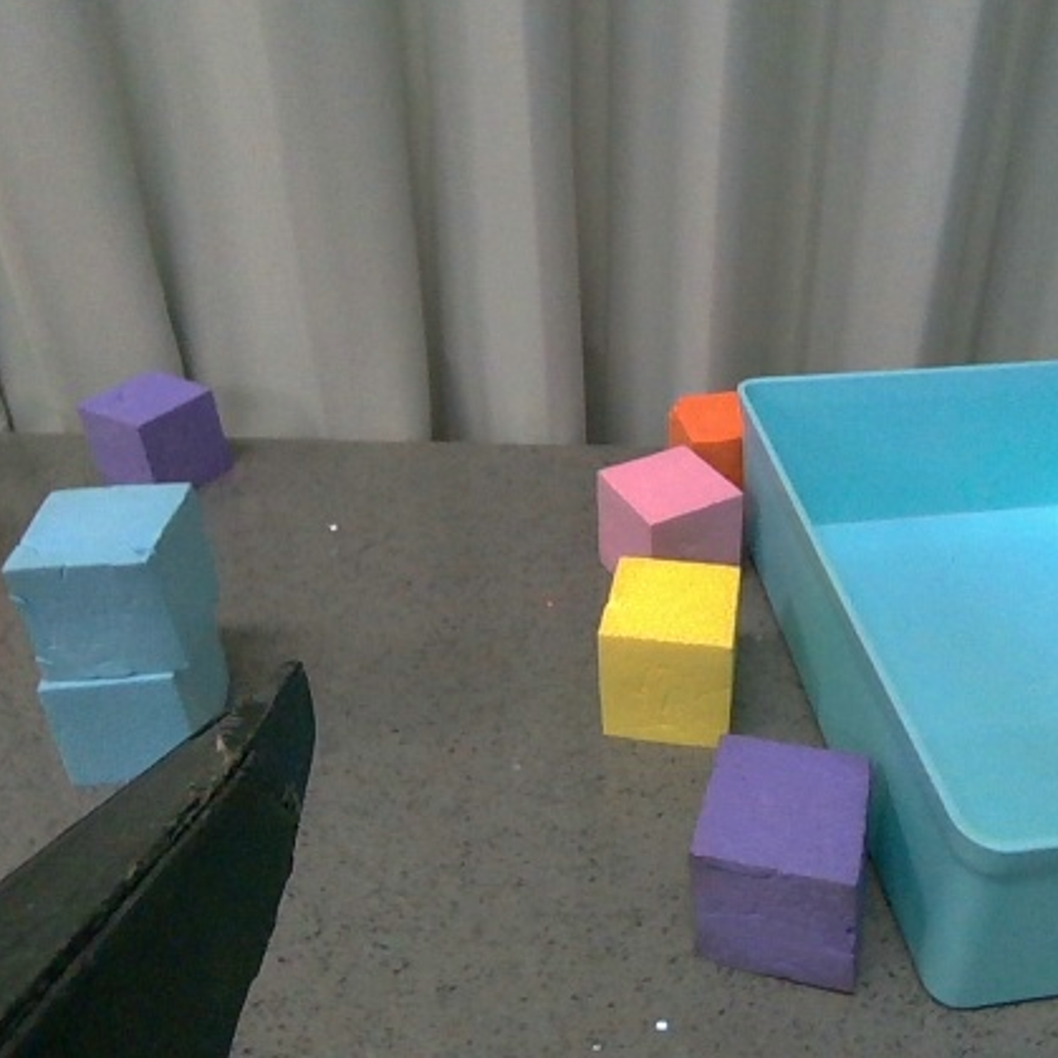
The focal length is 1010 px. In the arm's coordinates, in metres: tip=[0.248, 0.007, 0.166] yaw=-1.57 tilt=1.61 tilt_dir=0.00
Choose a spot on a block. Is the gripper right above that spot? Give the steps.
Block: pixel (781, 832)
Spot straight below the gripper: below the image
Offset right in the image ≈ 0.042 m
Offset up in the image ≈ 0.175 m
Image right, in the arm's axes = (cos(yaw), sin(yaw)) = (cos(-1.57), sin(-1.57)) = (0.001, -1.000)
Image up, in the arm's axes = (-sin(yaw), cos(yaw)) = (1.000, 0.001)
Move = offset right × image right + offset up × image up = 0.042 × (0.001, -1.000) + 0.175 × (1.000, 0.001) = (0.175, -0.042) m
Target = tip + move = (0.248, 0.007) + (0.175, -0.042) = (0.423, -0.035) m
Distance to move = √(0.175² + (-0.042)²) = 0.180 m
Lined up (within 0.02 m)? 0.180 ≥ 0.02, so no
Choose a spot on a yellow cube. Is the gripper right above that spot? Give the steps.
Yellow cube: pixel (667, 622)
Spot straight below the gripper: below the image
Offset right in the image ≈ 0.006 m
Offset up in the image ≈ 0.285 m
Image right, in the arm's axes = (cos(yaw), sin(yaw)) = (cos(-1.57), sin(-1.57)) = (0.001, -1.000)
Image up, in the arm's axes = (-sin(yaw), cos(yaw)) = (1.000, 0.001)
Move = offset right × image right + offset up × image up = 0.006 × (0.001, -1.000) + 0.285 × (1.000, 0.001) = (0.285, -0.006) m
Target = tip + move = (0.248, 0.007) + (0.285, -0.006) = (0.533, 0.001) m
Distance to move = √(0.285² + (-0.006)²) = 0.285 m
Lined up (within 0.02 m)? 0.285 ≥ 0.02, so no
